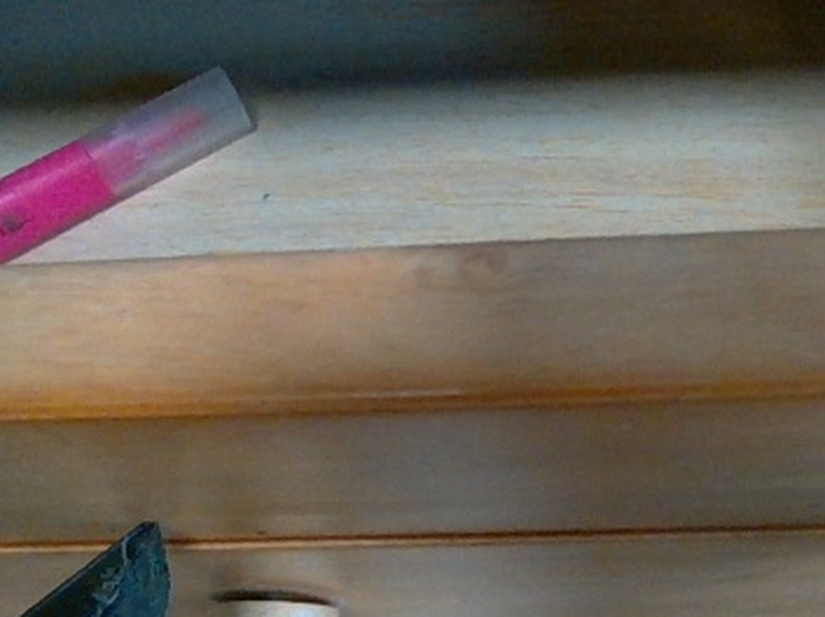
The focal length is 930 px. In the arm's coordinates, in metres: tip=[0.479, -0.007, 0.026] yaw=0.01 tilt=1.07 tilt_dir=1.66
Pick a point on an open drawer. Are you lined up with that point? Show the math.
Open drawer: at (477, 328)
Spot straight below the gripper: (528, 545)
Gap right in the picture ≈ -0.002 m
Gap up in the picture ≈ 0.004 m
Picture right, in the arm's axes = (cos(yaw), sin(yaw)) = (cos(0.01), sin(0.01)) = (1.000, 0.010)
Picture up, in the arm's axes = (-sin(yaw), cos(yaw)) = (-0.010, 1.000)
Move = gap right * picture right + gap up * picture up = -0.002 * (1.000, 0.010) + 0.004 * (-0.010, 1.000) = (-0.002, 0.004) m
New position = tip + move = (0.479, -0.007) + (-0.002, 0.004) = (0.477, -0.003) m
Distance to move = sqrt((-0.002)^2 + 0.004^2) = 0.004 m
Lined up (within 0.02 m)? 0.004 < 0.02, so yes
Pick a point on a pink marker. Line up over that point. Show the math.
Pink marker: at (36, 206)
Spot straight below the gripper: (528, 545)
Gap right in the picture ≈ -0.103 m
Gap up in the picture ≈ 0.089 m
Picture right, in the arm's axes = (cos(yaw), sin(yaw)) = (cos(0.01), sin(0.01)) = (1.000, 0.010)
Picture up, in the arm's axes = (-sin(yaw), cos(yaw)) = (-0.010, 1.000)
Move = gap right * picture right + gap up * picture up = -0.103 * (1.000, 0.010) + 0.089 * (-0.010, 1.000) = (-0.104, 0.088) m
New position = tip + move = (0.479, -0.007) + (-0.104, 0.088) = (0.375, 0.081) m
Distance to move = sqrt((-0.104)^2 + 0.088^2) = 0.136 m
Lined up to begin with (within 0.02 m)? 0.136 >= 0.02, so no
